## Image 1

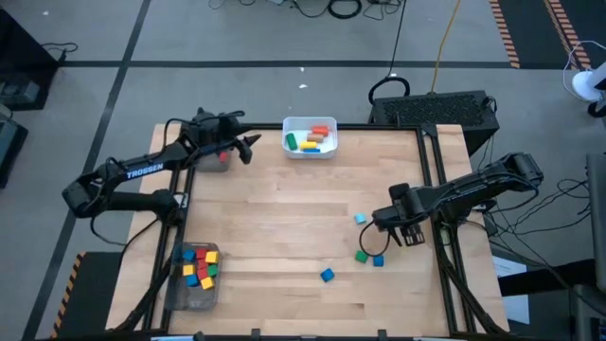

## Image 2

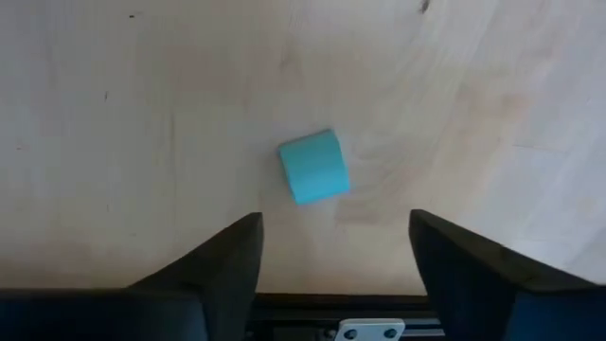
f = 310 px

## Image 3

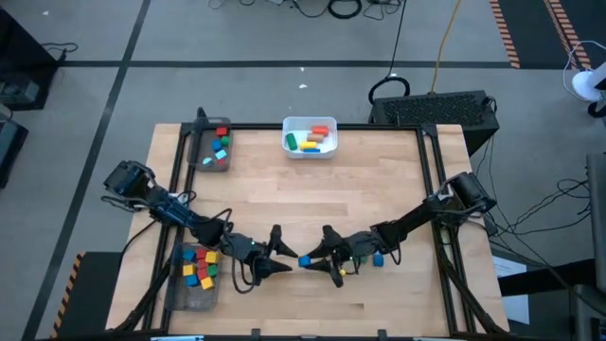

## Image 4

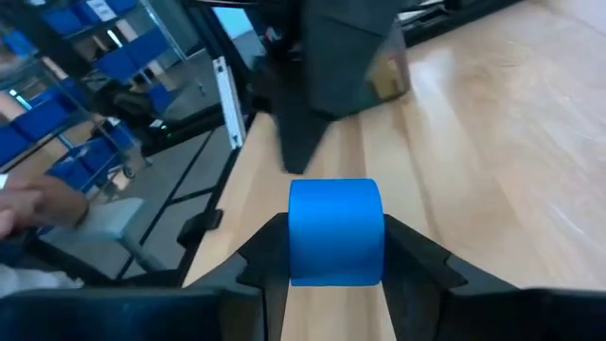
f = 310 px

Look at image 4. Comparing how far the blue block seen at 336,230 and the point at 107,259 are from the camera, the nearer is the blue block seen at 336,230.
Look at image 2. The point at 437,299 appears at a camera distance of 8.4cm.
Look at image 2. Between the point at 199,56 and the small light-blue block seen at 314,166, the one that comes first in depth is the point at 199,56.
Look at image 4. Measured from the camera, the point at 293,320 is 21.0cm away.
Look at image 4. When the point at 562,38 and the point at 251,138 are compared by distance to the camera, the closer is the point at 562,38.
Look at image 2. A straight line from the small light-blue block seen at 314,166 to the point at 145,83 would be 8.5cm long.
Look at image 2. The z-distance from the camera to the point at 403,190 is 18.6cm.
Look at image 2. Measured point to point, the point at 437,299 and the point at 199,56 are 12.7cm apart.
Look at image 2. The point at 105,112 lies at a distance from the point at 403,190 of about 16.2cm.
